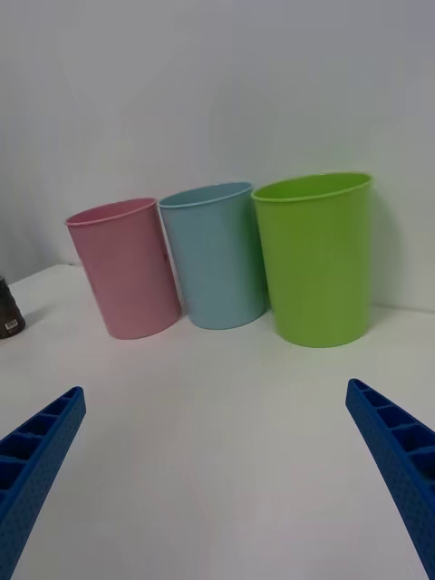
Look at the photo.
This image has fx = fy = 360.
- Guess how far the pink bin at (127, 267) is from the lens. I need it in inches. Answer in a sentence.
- The pink bin at (127, 267) has a depth from the camera of 23.5in.
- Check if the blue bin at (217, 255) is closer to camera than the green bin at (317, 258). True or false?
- false
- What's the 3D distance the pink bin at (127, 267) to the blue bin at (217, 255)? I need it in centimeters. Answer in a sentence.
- Between the pink bin at (127, 267) and the blue bin at (217, 255), the distance is 16.1cm.
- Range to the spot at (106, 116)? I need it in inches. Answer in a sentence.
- Seen from the camera, the spot at (106, 116) lies at a depth of 28.3in.
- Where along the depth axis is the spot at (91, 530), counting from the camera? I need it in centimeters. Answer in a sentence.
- From the viewpoint of this photo, the spot at (91, 530) is 34.4cm away.
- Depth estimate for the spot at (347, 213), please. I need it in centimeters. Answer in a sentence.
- Along the camera's viewing axis, the spot at (347, 213) is 41.5cm out.
